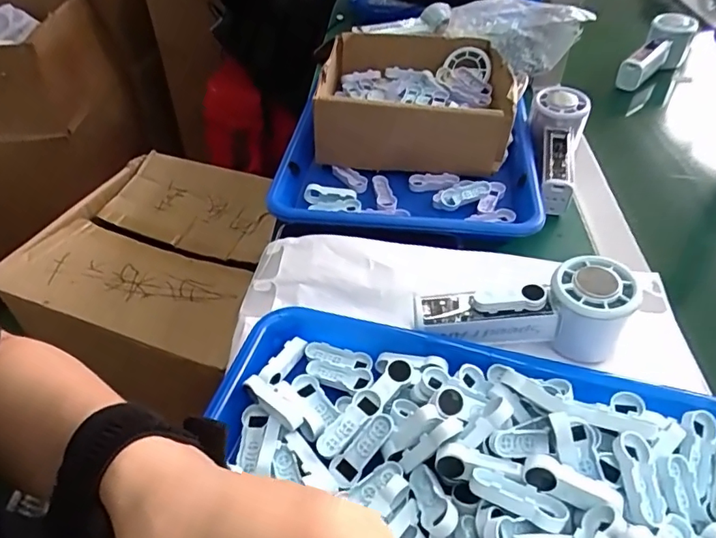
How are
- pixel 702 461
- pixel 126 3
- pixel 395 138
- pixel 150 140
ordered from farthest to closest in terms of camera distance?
pixel 150 140, pixel 126 3, pixel 395 138, pixel 702 461

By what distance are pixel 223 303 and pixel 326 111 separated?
0.330 metres

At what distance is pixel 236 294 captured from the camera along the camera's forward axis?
73.7 cm

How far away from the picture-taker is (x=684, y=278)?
0.950m

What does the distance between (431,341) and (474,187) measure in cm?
19.8

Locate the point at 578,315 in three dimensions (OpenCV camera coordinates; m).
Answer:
(0.153, 0.032, 0.362)

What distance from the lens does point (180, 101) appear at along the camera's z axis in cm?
147.4

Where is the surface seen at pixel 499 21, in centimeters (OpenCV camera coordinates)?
(18.4, -32.2, 68.0)

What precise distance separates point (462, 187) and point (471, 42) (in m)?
0.224

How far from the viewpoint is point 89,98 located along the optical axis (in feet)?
4.786

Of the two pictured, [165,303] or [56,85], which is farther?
[56,85]

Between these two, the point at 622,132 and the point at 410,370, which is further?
the point at 622,132

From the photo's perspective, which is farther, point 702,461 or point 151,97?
point 151,97

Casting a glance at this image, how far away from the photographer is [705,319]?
0.907 m

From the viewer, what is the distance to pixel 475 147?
50.1 cm

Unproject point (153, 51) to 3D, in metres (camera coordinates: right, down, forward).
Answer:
(-0.560, -0.594, 1.428)

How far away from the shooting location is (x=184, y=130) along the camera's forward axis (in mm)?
1515

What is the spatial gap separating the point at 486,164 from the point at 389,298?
0.625ft

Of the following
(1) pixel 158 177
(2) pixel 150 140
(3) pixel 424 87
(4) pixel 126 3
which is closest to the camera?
(3) pixel 424 87

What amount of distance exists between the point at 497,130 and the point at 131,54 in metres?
1.300

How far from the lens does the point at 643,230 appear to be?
0.953 metres

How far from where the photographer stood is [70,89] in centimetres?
144.5

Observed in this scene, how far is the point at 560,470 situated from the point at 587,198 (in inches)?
23.17
